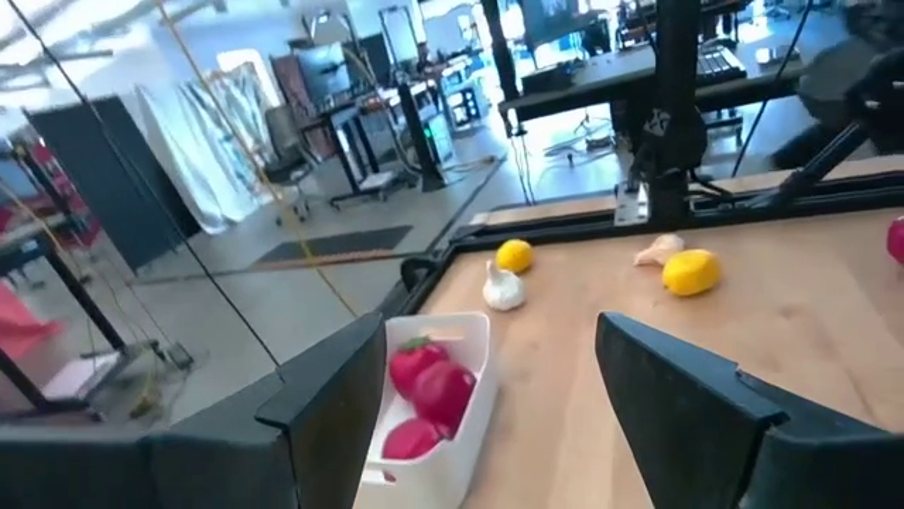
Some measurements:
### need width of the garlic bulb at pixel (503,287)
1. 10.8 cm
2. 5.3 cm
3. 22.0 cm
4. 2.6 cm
2.

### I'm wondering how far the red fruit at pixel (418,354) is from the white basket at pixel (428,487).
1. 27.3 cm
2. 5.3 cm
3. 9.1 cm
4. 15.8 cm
4.

